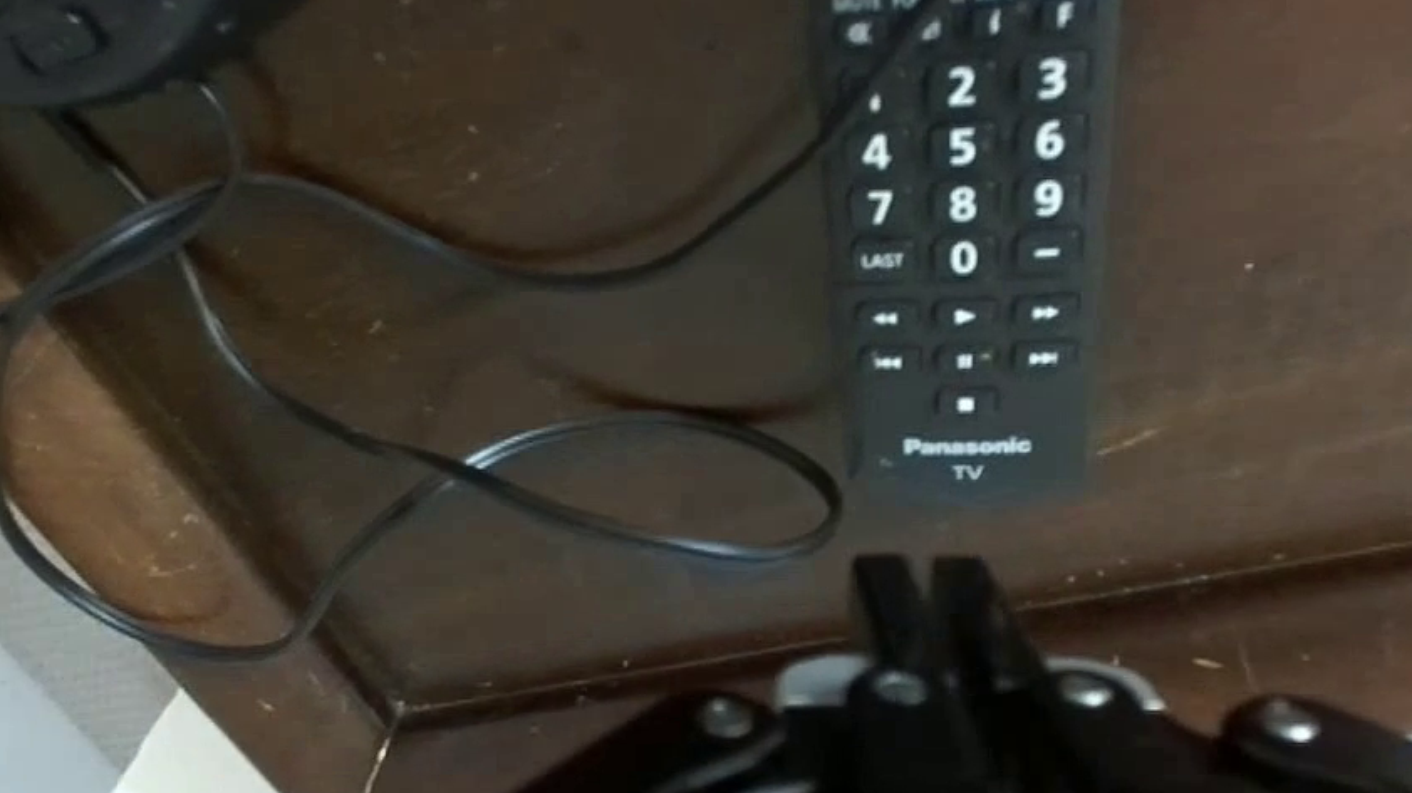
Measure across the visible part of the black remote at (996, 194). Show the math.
Actual span ~ 4.8 cm
Edge pixels: (829, 194), (1105, 194)
Span in pixels = 1105 - 829 = 276 px
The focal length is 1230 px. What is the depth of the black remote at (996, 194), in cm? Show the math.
Distance from the camera = focal length * actual span / span in pixels = 1230 * 4.8 / 276 = 21.4 cm
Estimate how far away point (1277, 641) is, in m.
0.287
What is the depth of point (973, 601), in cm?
15.0
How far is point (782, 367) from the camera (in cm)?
27.9
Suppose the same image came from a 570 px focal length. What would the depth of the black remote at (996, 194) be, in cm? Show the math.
Distance from the camera = focal length * actual span / span in pixels = 570 * 4.8 / 276 = 9.9 cm
